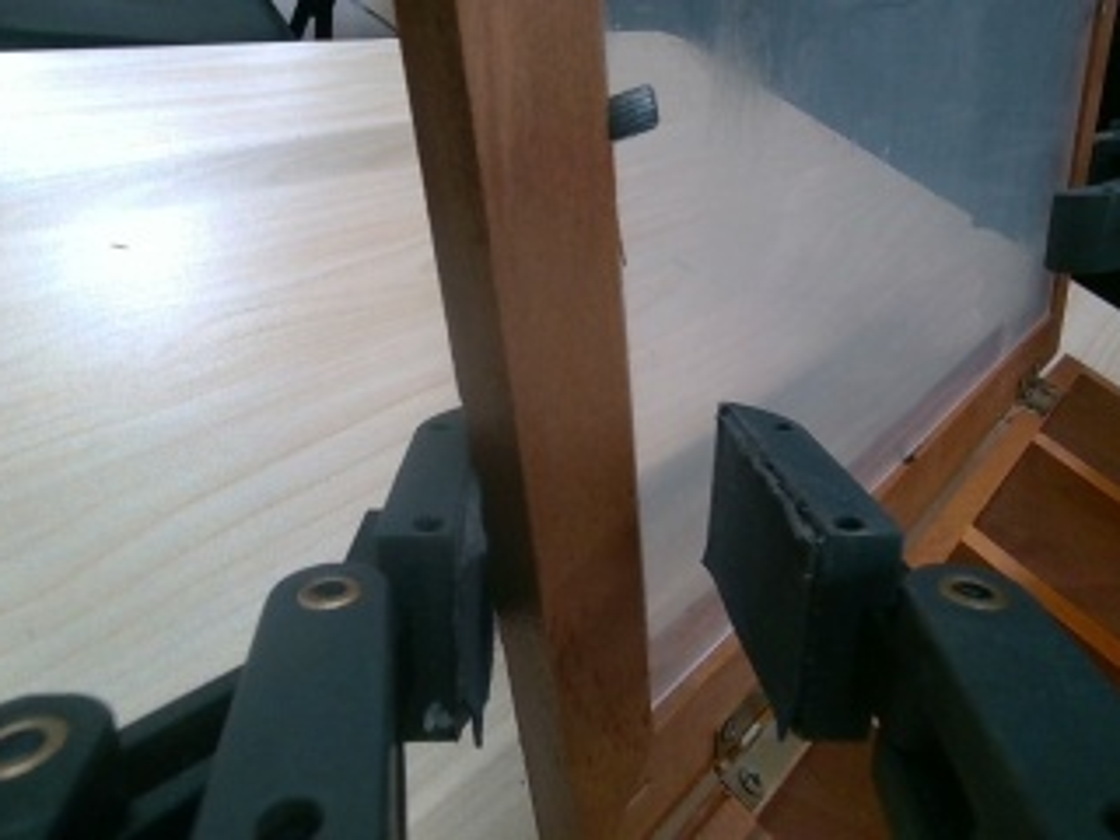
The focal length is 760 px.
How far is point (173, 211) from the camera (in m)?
0.26
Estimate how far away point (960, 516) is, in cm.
18.6
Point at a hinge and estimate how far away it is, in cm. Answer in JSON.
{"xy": [757, 757], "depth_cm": 10.6}
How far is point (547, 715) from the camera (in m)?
0.08
